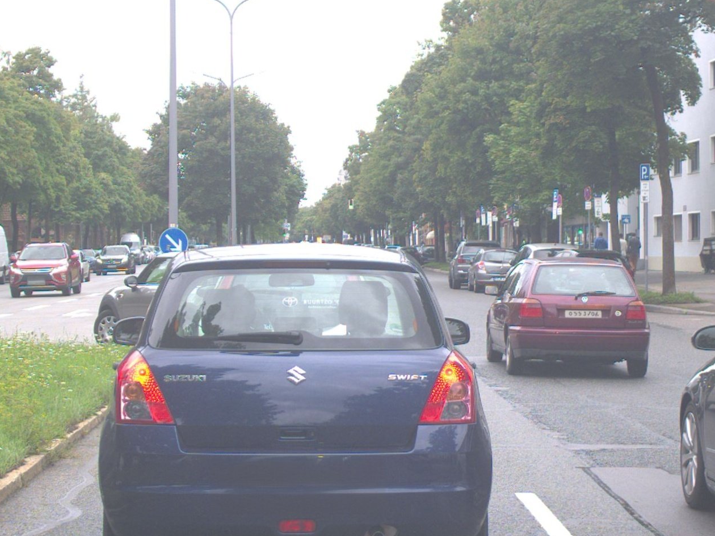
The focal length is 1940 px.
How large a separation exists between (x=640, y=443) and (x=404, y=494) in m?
7.39

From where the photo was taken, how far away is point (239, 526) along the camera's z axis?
790cm

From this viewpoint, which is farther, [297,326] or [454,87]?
[454,87]

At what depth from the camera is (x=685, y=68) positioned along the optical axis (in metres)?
45.2

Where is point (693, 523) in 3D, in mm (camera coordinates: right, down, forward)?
(1834, 1387, 10630)

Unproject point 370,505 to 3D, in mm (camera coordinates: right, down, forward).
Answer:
(53, 946, 7814)

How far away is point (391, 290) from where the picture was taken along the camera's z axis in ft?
28.9

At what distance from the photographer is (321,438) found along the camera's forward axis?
7.87 metres

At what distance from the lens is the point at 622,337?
2168cm

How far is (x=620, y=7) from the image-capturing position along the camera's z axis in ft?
147

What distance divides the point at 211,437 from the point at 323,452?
459mm

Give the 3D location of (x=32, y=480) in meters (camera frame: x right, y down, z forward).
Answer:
(-1.97, 1.28, 11.76)

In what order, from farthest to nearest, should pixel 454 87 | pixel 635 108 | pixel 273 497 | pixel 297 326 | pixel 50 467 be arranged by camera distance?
pixel 454 87
pixel 635 108
pixel 50 467
pixel 297 326
pixel 273 497

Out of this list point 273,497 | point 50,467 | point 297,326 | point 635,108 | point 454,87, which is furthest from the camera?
point 454,87

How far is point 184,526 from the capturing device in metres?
7.86

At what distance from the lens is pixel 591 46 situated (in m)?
46.0

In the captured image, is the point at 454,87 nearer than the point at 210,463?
No

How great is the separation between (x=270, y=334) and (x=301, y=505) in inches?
28.7

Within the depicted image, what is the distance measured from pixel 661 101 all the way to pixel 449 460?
134 feet

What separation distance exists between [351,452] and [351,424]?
113mm

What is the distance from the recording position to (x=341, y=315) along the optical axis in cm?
811

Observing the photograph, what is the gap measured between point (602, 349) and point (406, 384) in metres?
14.0

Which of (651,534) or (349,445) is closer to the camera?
(349,445)
